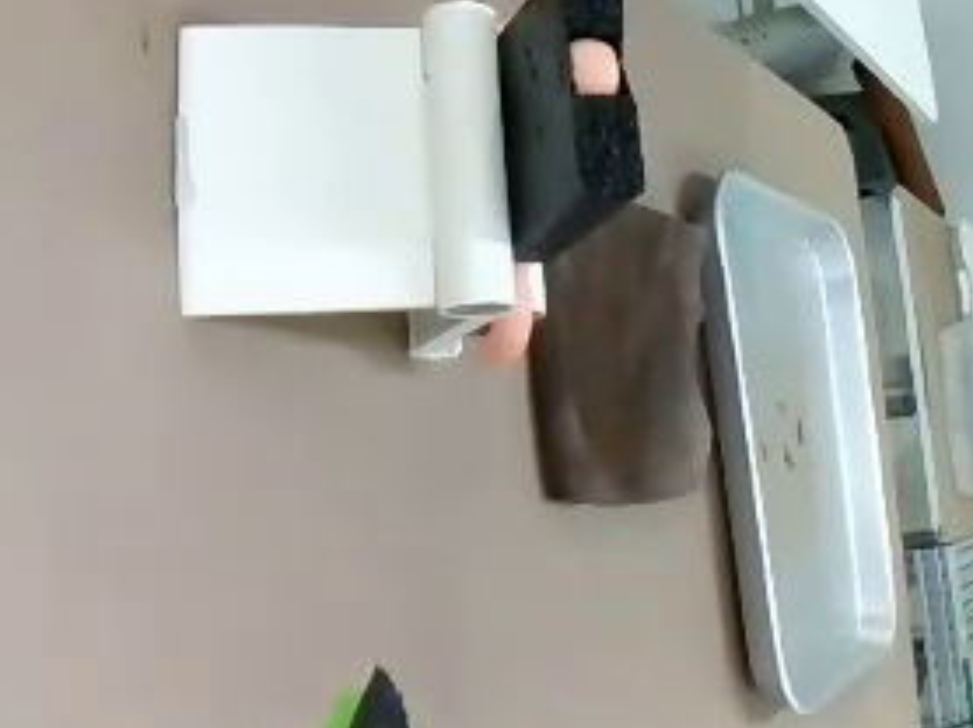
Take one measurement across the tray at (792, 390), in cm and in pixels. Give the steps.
True size: about 36.4 cm
Opposite edges: (766, 186), (834, 696)
Size in pixels = sqrt((834 - 766)^2 + (696 - 186)^2) = 515 px
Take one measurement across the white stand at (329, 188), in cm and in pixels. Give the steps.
True size: about 11.1 cm
Opposite edges: (176, 200), (504, 176)
Size in pixels = sqrt((504 - 176)^2 + (200 - 176)^2) = 329 px
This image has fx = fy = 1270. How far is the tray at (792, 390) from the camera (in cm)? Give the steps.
Depth = focal length * true size / size in pixels = 1270 * 36.4 / 515 = 89.8 cm
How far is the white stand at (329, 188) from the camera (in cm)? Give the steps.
Depth = focal length * true size / size in pixels = 1270 * 11.1 / 329 = 42.8 cm
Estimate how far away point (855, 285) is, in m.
1.048
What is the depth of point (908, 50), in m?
1.605
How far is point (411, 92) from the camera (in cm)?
43.4
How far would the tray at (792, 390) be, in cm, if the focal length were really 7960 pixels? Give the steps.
Depth = focal length * true size / size in pixels = 7960 * 36.4 / 515 = 562.6 cm
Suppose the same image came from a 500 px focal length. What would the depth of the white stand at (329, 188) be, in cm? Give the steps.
Depth = focal length * true size / size in pixels = 500 * 11.1 / 329 = 16.9 cm
